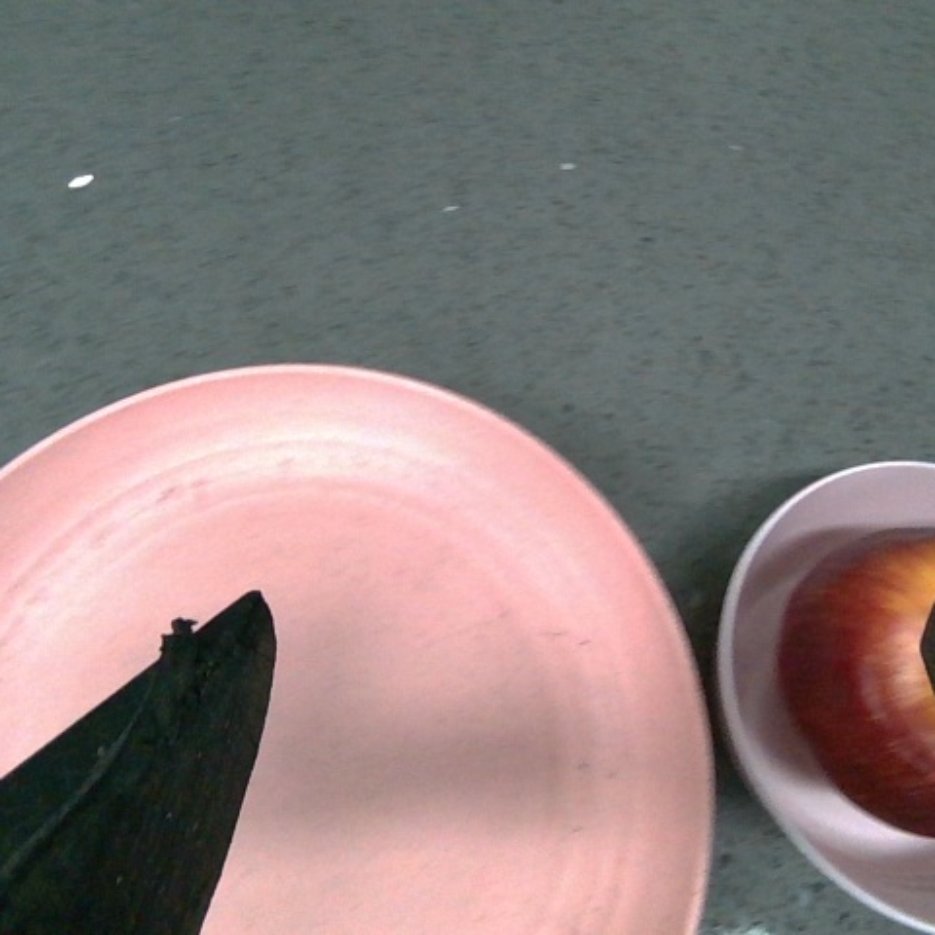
The gripper lines up with the plate located at (386, 624) by moving to the left.
Since the plate located at (386, 624) won't move, the bowl located at (764, 583) must go to the left in the image to meet it.
Horizontal move in the image needed to bring the apple located at (873, 673) to the plate located at (386, 624): left.
